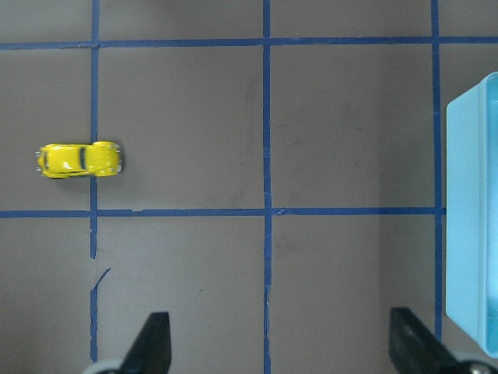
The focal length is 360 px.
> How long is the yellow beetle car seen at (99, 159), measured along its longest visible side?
About 11.7cm.
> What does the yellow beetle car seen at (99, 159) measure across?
About 4.2cm.
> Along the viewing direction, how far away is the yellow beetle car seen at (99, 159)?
About 48.7cm.
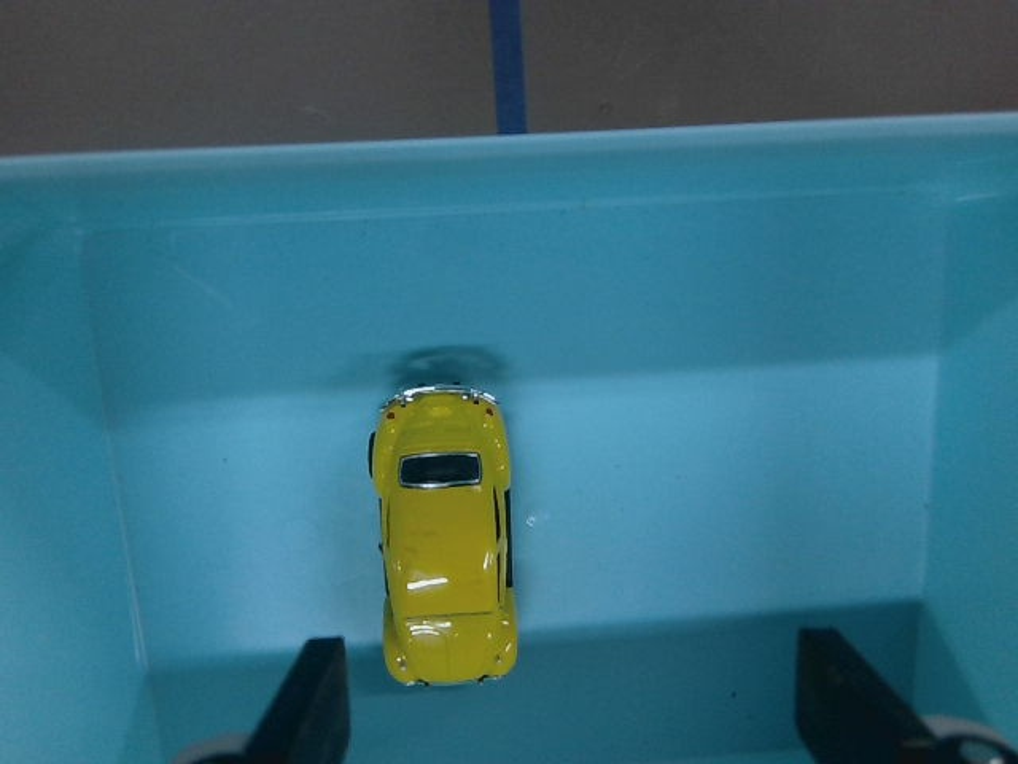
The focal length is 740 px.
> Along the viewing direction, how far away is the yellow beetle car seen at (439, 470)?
About 22.4cm.
